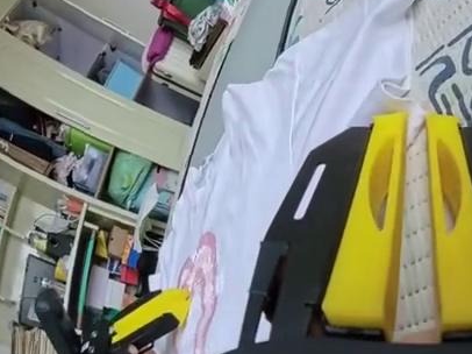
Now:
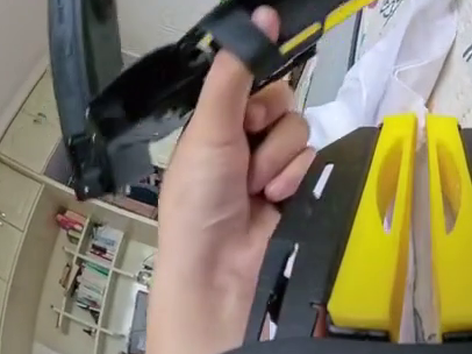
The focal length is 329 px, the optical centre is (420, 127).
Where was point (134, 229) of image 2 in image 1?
[26, 185]
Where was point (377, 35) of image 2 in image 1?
[316, 21]
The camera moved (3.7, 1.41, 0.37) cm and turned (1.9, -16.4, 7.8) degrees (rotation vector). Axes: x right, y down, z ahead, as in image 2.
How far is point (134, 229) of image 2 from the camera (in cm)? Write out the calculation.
Match in image 1: (26, 185)
Lens distortion: too large to triangulate
Depth by eye ≈ 303.0 cm
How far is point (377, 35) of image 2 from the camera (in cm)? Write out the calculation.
Match in image 1: (316, 21)
Lens distortion: too large to triangulate
Depth by eye ≈ 59.1 cm
